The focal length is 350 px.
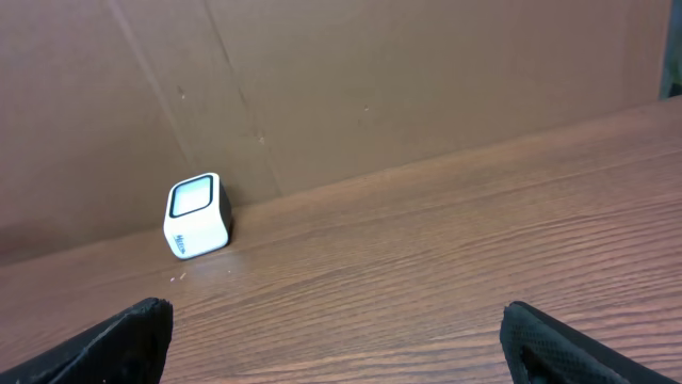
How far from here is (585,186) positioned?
1.371ft

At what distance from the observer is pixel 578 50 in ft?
1.721

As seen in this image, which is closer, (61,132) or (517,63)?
(517,63)

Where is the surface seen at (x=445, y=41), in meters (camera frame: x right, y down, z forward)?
(0.166, -0.230, 0.528)

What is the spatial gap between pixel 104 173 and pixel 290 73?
0.418 metres

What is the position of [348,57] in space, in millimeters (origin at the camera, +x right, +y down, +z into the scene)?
(17, -211, 546)

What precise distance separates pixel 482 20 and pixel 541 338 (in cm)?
54.9

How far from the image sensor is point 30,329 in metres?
0.491

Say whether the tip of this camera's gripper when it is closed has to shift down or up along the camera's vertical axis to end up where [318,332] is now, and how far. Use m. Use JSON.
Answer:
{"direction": "down", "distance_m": 0.103}

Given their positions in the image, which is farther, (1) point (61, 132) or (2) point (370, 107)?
(1) point (61, 132)

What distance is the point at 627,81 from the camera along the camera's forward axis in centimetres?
54.1

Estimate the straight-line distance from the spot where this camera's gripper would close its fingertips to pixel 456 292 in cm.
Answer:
26.9

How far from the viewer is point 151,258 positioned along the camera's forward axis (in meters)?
0.578

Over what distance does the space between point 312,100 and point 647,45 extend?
517 mm

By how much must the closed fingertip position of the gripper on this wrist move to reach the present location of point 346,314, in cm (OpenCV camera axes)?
(0.9, 8.9, 25.1)

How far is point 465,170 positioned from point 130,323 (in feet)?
1.732

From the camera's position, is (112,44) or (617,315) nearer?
(617,315)

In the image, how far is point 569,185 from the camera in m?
0.430

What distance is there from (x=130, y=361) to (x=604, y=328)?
31.4cm

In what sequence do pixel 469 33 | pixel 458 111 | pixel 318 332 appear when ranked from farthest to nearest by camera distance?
pixel 458 111 > pixel 469 33 > pixel 318 332

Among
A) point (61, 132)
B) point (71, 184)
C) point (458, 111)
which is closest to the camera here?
point (458, 111)

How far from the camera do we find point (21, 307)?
555 millimetres

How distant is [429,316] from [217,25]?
511 millimetres

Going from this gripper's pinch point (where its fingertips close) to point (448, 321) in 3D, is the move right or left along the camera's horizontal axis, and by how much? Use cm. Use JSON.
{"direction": "right", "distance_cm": 9.7}

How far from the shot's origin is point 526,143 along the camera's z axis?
1.840 ft

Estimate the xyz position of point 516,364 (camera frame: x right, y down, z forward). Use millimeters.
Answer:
(45, 44, 87)

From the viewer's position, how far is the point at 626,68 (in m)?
0.533
